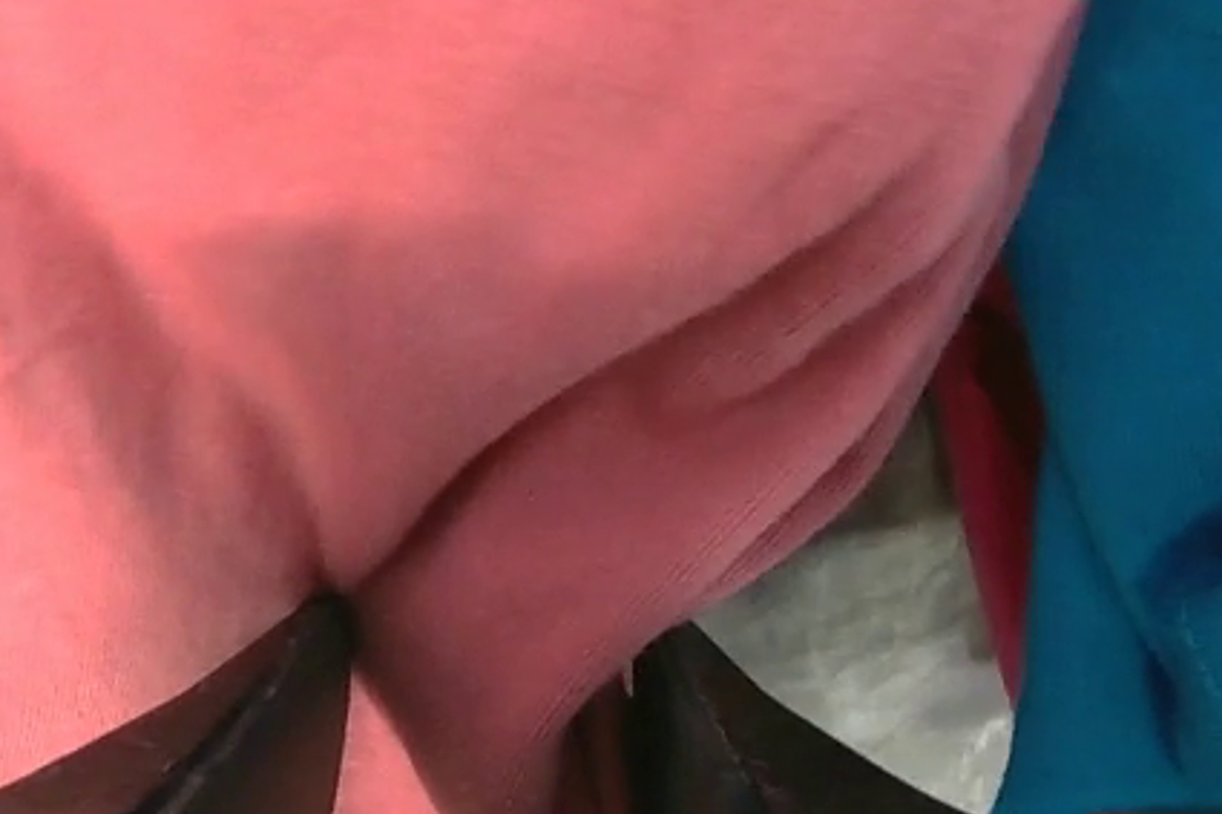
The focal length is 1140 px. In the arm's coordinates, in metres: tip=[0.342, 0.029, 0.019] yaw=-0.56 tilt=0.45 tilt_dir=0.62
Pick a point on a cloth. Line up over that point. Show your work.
Cloth: pixel (153, 217)
Going straight down, the gripper lands at: (486, 623)
Offset right in the image ≈ -0.033 m
Offset up in the image ≈ 0.058 m
Image right, in the arm's axes = (cos(yaw), sin(yaw)) = (cos(-0.56), sin(-0.56)) = (0.847, -0.531)
Image up, in the arm's axes = (-sin(yaw), cos(yaw)) = (0.531, 0.847)
Move = offset right · image right + offset up · image up = -0.033 · (0.847, -0.531) + 0.058 · (0.531, 0.847) = (0.003, 0.067) m
Goal = tip + move = (0.342, 0.029) + (0.003, 0.067) = (0.345, 0.096) m
Length of the move = √(0.003² + 0.067²) = 0.067 m
Lined up before moving (within 0.02 m)? 0.067 ≥ 0.02, so no
